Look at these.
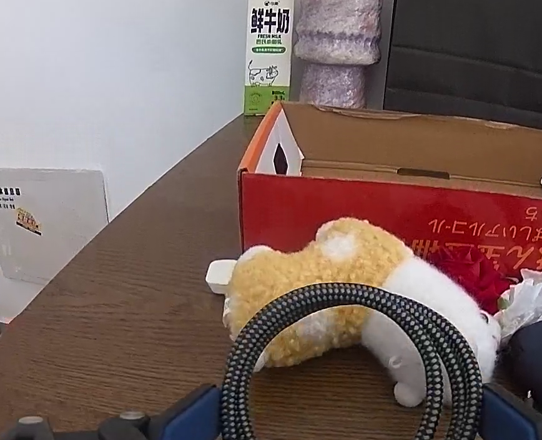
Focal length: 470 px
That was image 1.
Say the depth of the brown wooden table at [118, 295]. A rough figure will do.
294 mm

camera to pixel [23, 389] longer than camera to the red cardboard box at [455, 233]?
No

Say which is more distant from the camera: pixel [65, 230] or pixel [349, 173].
Pixel [65, 230]

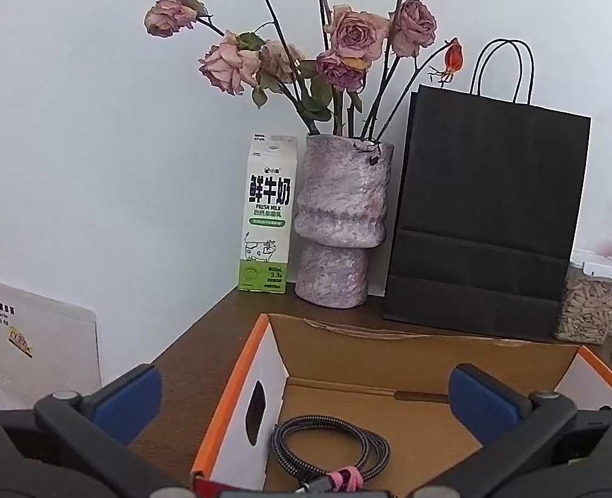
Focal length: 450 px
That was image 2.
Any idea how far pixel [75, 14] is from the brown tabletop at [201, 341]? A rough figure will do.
726 mm

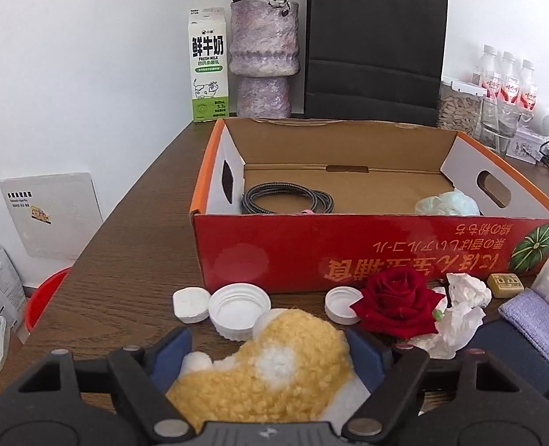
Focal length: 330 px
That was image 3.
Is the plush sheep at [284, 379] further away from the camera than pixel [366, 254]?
No

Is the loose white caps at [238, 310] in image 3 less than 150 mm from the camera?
No

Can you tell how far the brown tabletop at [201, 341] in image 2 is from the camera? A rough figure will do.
502 mm

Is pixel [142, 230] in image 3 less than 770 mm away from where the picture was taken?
Yes

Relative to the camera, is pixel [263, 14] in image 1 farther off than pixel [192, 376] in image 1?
Yes

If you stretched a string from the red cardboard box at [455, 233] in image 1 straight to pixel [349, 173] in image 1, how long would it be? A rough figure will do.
224 mm

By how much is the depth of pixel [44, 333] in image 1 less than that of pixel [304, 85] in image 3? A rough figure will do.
337 mm

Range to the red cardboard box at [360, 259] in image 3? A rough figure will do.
223 mm

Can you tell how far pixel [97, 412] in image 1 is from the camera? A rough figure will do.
205 mm

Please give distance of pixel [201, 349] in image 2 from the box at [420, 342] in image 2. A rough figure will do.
236 mm

